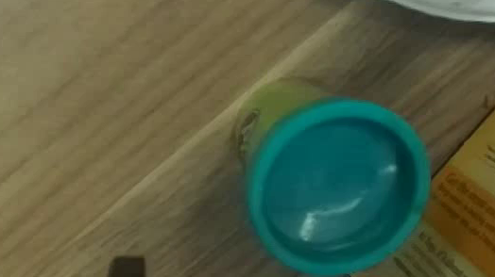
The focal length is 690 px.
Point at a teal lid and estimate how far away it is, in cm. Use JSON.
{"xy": [339, 167], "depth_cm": 18.6}
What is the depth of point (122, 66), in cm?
21.9
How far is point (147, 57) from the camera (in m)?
0.219
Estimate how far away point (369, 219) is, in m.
0.194
